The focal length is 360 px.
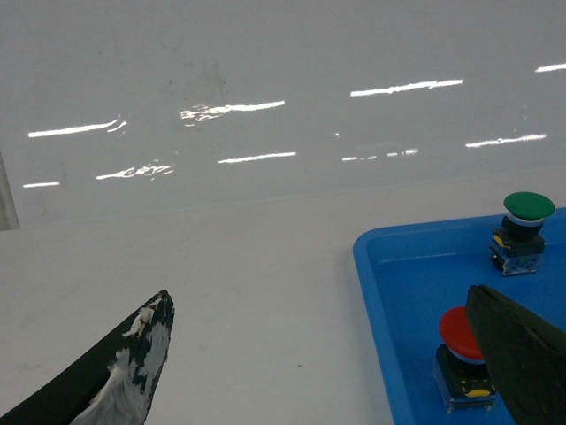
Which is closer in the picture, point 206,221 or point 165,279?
point 165,279

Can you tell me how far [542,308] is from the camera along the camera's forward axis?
30.9cm

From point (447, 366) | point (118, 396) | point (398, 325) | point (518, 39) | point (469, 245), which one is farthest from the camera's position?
point (518, 39)

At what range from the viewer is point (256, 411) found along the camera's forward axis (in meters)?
0.273

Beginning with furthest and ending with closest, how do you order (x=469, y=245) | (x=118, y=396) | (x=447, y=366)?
(x=469, y=245) → (x=447, y=366) → (x=118, y=396)

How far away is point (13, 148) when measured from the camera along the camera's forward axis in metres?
0.532

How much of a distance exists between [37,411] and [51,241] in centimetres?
54.1

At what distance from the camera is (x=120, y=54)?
49.7 cm

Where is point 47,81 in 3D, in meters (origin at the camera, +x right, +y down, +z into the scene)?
(-0.349, -0.201, 0.507)

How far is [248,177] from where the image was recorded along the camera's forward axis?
534 mm

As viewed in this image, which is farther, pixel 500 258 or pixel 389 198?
pixel 389 198

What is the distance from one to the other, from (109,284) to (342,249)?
0.906 feet

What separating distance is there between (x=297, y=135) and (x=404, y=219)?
193 mm

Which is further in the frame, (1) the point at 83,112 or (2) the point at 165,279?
(1) the point at 83,112

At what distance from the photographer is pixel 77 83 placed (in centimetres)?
50.8

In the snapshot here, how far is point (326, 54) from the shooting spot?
1.601 feet

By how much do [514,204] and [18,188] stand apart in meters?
0.664

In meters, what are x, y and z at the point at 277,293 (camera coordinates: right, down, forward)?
(-0.014, 0.076, 0.371)

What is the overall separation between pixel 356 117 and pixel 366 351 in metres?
0.332

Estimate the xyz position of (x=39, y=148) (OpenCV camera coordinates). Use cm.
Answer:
(-37.7, -10.9, 53.2)

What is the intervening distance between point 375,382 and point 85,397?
0.840ft

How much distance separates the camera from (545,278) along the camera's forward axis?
0.334 meters

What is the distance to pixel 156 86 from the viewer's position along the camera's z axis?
0.508 metres
